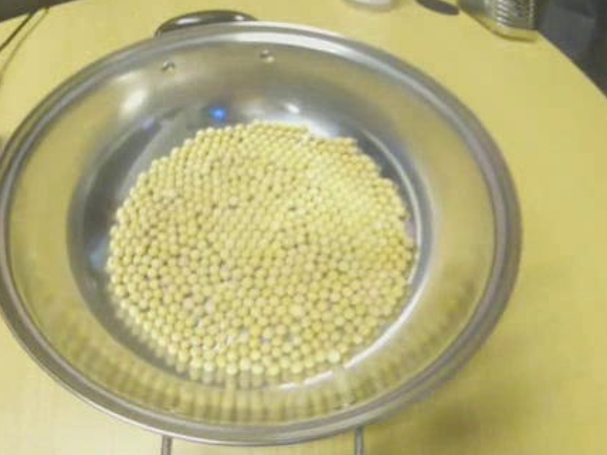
The wide steel pot at (33, 236) is at a depth of 207 mm.
Looking at the spot at (141, 295) and the spot at (230, 143), the camera sits closer to the spot at (141, 295).
The camera is separated from the spot at (360, 404) by 173 mm.
